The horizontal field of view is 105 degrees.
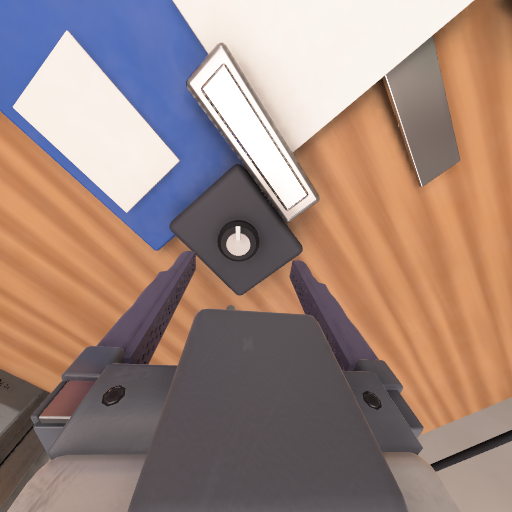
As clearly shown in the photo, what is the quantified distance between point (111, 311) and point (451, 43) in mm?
524

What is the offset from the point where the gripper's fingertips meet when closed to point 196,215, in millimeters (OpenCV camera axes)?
(-56, -52, 50)

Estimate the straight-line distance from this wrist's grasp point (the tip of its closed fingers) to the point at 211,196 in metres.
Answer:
0.09

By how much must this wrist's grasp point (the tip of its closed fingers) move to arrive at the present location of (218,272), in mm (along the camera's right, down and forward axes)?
(-37, 13, 79)

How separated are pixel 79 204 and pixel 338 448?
322mm

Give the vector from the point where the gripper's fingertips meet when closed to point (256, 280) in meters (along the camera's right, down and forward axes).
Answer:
(0.011, 0.024, 0.087)

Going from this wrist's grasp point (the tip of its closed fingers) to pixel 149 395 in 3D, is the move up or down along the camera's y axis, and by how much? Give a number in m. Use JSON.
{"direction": "down", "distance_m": 0.027}

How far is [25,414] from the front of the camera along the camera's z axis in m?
0.50

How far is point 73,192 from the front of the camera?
0.23 m

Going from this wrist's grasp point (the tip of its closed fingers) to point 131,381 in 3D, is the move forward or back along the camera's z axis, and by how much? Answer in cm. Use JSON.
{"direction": "back", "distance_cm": 11.7}

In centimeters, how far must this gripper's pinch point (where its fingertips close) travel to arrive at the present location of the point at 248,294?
14.3

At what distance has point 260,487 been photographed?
0.02 m

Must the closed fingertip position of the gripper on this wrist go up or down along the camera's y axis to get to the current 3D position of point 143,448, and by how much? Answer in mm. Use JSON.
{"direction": "down", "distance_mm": 32}

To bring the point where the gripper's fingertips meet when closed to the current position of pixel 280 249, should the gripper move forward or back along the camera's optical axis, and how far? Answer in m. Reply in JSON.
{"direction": "forward", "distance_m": 0.071}

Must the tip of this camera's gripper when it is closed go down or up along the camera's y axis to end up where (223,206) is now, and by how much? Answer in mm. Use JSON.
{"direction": "up", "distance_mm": 62}

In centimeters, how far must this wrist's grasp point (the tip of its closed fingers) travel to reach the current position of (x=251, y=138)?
11.4

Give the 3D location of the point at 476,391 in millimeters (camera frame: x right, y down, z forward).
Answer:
(486, 299, 433)

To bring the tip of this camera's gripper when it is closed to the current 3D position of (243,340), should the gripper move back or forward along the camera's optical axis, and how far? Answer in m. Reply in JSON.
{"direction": "back", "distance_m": 0.128}

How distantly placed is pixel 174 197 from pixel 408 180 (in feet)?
0.95

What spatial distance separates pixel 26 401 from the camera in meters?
0.59
